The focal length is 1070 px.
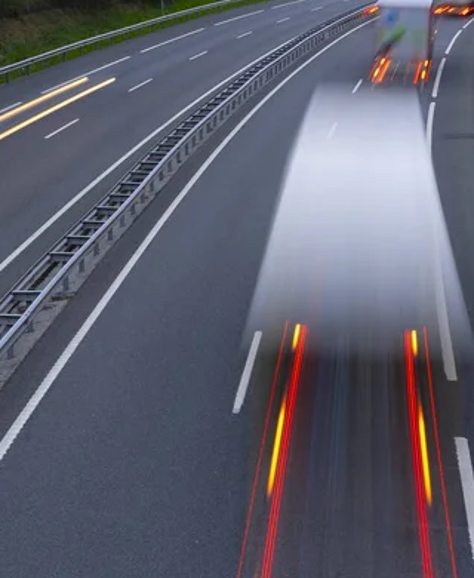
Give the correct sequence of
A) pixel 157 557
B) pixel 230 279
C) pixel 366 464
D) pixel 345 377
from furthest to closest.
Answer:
pixel 230 279, pixel 345 377, pixel 366 464, pixel 157 557

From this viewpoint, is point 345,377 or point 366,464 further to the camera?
point 345,377

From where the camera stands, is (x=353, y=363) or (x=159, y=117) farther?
(x=159, y=117)

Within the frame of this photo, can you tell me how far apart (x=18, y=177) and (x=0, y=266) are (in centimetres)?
717

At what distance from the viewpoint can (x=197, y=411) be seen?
46.2ft

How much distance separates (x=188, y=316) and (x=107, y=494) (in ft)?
19.1

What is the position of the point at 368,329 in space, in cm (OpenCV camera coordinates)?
(177, 55, 1452)

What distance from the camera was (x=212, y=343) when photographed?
16374 mm

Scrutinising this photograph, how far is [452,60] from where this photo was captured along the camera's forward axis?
47021 millimetres

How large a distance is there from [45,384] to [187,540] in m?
4.56

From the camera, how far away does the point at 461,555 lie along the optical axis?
35.8 ft

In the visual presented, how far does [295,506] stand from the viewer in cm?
1176

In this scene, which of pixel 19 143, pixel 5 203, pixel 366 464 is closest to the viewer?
pixel 366 464

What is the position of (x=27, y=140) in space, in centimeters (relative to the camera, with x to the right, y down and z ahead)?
(-612, -435, 3092)

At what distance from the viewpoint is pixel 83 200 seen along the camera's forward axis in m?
24.9

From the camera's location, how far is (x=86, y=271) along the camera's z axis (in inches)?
781

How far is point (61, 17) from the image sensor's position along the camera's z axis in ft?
183

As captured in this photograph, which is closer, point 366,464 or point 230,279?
point 366,464

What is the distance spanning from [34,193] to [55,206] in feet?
4.36

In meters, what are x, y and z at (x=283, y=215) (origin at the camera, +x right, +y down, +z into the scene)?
(0.66, -1.04, 15.15)

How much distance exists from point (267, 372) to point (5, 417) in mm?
3757

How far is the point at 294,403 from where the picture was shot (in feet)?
46.7

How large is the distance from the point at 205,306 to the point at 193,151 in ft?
40.9
